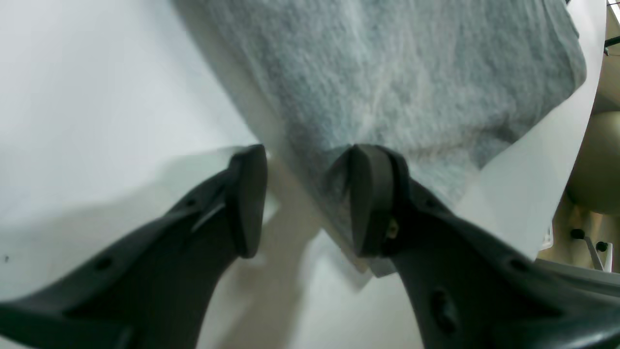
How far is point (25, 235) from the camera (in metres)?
0.088

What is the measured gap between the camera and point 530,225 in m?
0.192

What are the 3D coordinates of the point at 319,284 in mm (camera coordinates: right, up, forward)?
(2, -52, 128)

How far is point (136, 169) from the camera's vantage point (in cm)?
9.9

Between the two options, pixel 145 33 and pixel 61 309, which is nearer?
pixel 61 309

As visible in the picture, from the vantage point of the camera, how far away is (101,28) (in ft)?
0.308

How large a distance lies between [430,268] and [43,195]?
0.423 ft

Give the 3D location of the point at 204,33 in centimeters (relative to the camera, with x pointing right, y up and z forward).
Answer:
(-4.5, 5.8, 10.6)

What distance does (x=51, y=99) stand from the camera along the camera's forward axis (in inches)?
3.52

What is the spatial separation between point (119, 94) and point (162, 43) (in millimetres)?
25

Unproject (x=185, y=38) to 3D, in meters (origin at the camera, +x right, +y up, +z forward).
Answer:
(-0.051, 0.055, 0.104)

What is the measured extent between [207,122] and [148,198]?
0.122ft

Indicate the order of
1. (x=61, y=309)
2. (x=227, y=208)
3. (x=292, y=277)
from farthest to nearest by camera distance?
(x=292, y=277) > (x=227, y=208) > (x=61, y=309)

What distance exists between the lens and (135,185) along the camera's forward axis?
99mm

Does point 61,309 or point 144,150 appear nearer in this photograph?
point 61,309

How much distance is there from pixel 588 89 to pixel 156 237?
0.325 metres

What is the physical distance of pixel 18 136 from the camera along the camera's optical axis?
8.7 centimetres

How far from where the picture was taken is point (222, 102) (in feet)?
0.358

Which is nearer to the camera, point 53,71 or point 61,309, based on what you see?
point 61,309

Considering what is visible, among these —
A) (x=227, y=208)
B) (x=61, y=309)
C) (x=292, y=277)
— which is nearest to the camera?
(x=61, y=309)

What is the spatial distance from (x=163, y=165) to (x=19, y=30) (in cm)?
6.2

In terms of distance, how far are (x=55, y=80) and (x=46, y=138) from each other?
0.020 metres

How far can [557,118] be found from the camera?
0.202 metres
